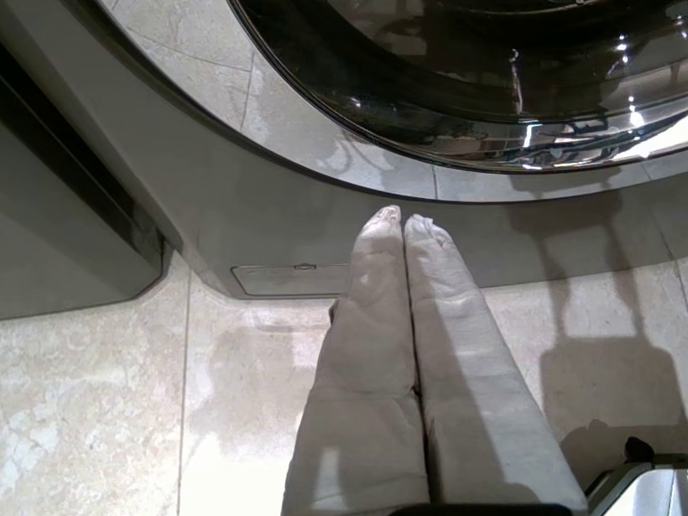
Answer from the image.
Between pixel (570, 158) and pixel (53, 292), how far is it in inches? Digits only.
22.4
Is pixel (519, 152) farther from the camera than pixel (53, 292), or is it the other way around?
pixel (53, 292)
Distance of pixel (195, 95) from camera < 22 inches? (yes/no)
yes
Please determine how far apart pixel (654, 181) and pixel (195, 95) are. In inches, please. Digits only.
14.8
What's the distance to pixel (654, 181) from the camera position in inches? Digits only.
17.9
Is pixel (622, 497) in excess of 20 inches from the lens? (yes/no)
no
